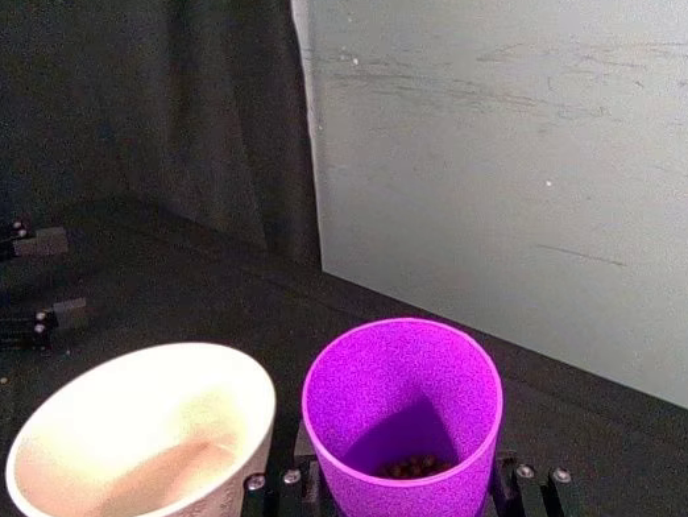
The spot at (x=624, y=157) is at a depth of 59.5 cm.
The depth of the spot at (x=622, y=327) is 67.7 cm.
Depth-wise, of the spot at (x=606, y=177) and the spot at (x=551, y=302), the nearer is the spot at (x=606, y=177).
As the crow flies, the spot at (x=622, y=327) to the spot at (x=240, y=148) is 65.5 cm.
